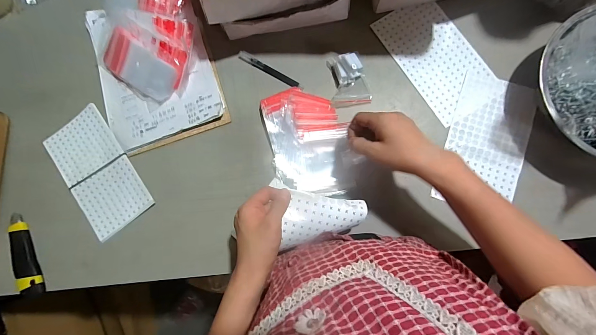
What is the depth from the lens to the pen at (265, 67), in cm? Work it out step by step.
Opposite edges: (238, 53), (300, 88)
Physical size parallel to the image plane ≈ 13.2 cm
Size in the image = √((300 - 238)² + (88 - 53)²) = 71 px
Focal length ≈ 280 px
Distance = focal length × physical size / size in the image = 280 × 13.2 / 71 = 52.1 cm
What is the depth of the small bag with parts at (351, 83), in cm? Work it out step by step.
Opposite edges: (344, 54), (352, 106)
Physical size parallel to the image plane ≈ 9.3 cm
Size in the image = √((352 - 344)² + (106 - 54)²) = 53 px
Distance = focal length × physical size / size in the image = 280 × 9.3 / 53 = 49.1 cm
